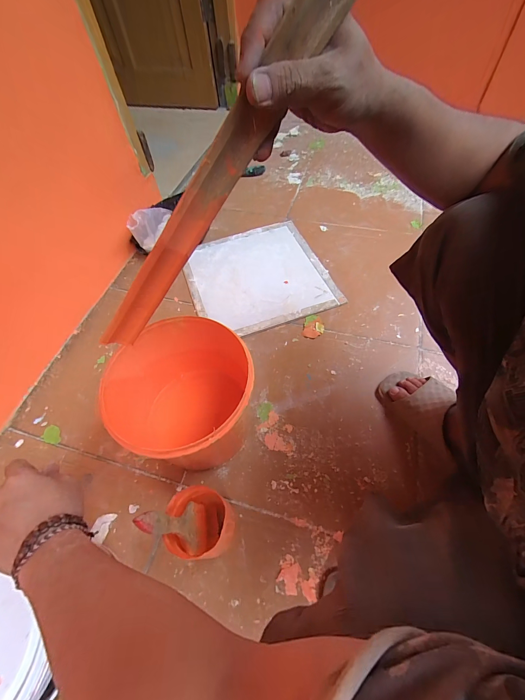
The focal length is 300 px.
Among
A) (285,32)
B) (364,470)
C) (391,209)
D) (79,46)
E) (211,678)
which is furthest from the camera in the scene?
(391,209)

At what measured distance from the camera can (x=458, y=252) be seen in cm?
32.1

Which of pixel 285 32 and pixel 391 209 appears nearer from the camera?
pixel 285 32

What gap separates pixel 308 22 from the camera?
0.642 feet

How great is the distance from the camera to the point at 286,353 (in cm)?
68.3

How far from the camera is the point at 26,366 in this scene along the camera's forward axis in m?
1.07

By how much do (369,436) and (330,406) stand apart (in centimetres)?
9.0

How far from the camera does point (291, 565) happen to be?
471 mm

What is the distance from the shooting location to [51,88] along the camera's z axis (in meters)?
0.76

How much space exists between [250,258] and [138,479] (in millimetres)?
610

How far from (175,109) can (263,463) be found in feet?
5.96

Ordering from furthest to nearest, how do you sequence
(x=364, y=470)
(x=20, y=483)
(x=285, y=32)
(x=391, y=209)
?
1. (x=391, y=209)
2. (x=364, y=470)
3. (x=20, y=483)
4. (x=285, y=32)

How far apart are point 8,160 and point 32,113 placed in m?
0.15

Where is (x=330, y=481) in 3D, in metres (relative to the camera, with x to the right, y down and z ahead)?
(0.119, 0.231, 0.534)

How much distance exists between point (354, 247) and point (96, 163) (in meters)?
0.76

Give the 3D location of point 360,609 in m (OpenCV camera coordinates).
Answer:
(0.050, 0.133, 0.155)

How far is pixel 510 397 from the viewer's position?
258 mm

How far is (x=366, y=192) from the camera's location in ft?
3.47

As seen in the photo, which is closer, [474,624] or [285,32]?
[474,624]

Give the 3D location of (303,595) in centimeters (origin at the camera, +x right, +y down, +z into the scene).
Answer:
(6.1, 36.3, 44.9)

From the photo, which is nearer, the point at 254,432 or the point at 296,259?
the point at 254,432

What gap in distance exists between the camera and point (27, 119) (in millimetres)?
844

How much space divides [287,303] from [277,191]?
54.8 centimetres
